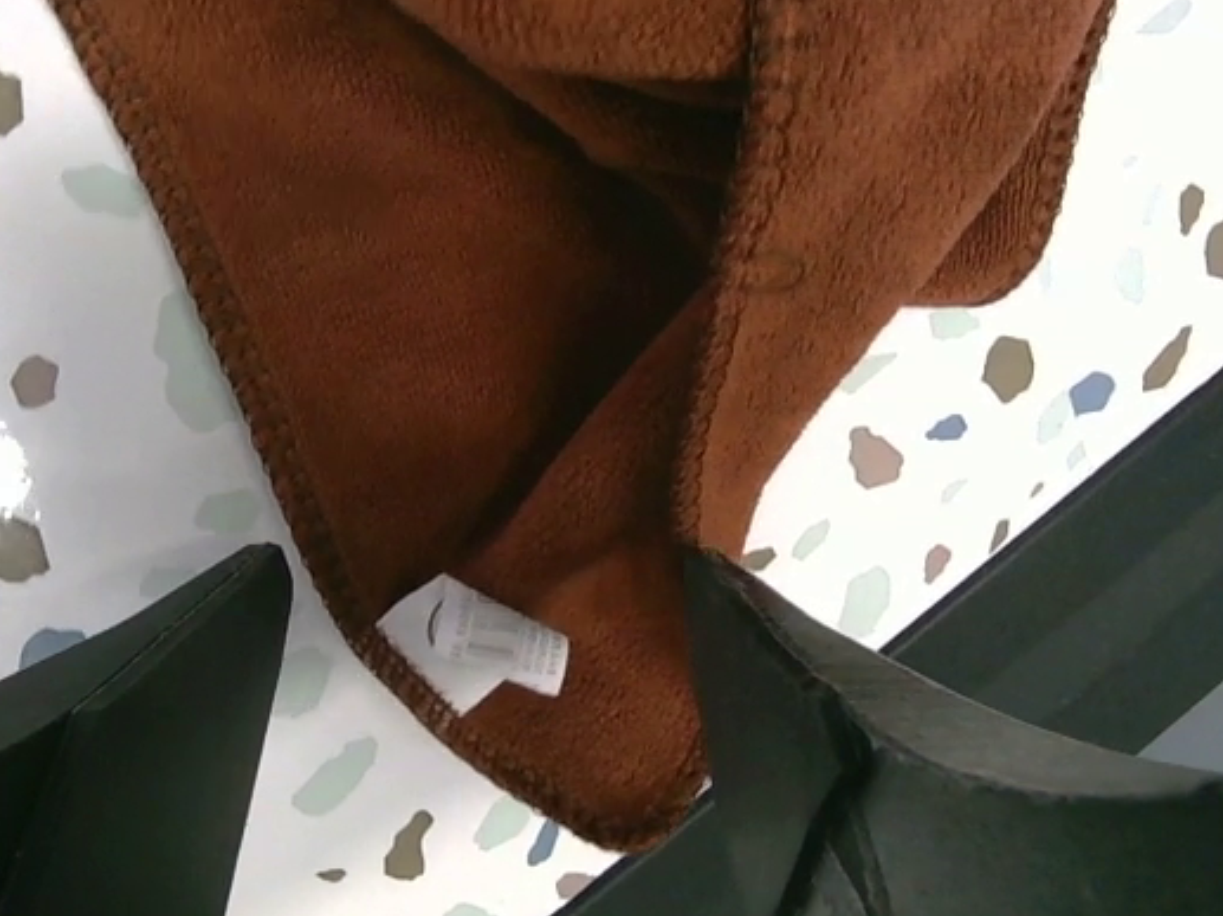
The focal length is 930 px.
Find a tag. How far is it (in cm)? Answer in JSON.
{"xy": [479, 644], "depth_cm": 16.6}
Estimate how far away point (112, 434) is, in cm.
14.7
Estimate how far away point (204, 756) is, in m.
0.108
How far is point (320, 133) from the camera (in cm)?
13.9
